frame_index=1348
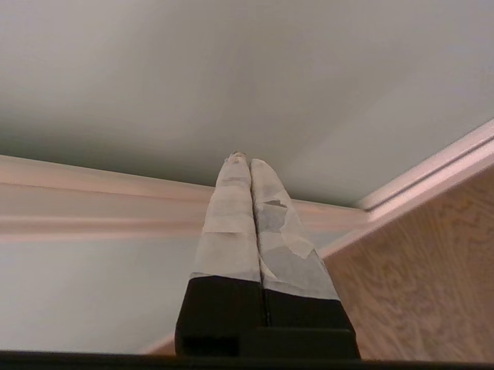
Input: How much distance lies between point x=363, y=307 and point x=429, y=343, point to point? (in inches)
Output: 4.9
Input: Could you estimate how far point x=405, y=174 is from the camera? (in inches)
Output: 24.0
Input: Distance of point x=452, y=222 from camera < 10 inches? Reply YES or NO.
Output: NO.
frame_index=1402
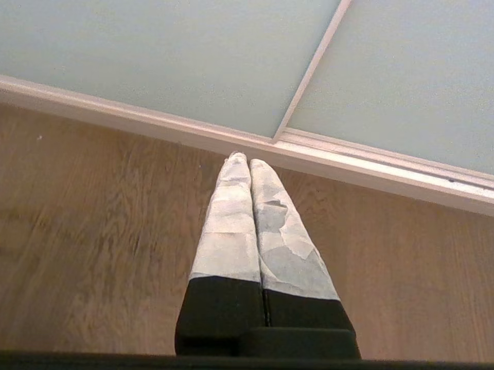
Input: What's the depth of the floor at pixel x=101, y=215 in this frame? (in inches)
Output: 28.0
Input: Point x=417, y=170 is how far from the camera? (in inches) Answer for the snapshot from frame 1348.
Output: 23.8
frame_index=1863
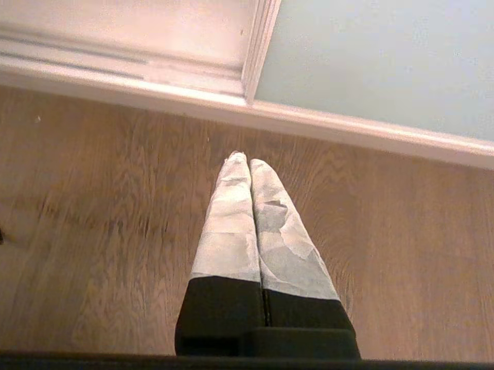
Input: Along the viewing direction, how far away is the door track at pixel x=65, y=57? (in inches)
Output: 27.5
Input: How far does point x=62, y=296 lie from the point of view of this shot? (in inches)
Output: 24.2
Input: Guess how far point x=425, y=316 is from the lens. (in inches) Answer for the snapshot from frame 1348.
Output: 25.6
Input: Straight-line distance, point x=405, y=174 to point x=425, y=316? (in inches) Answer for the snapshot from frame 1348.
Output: 10.8
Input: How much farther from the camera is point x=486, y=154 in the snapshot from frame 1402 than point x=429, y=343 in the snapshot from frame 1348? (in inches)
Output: 4.4
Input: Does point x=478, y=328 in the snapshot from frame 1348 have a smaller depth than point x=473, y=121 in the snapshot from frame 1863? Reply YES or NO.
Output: YES.
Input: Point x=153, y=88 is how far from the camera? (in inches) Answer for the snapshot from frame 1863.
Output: 27.8
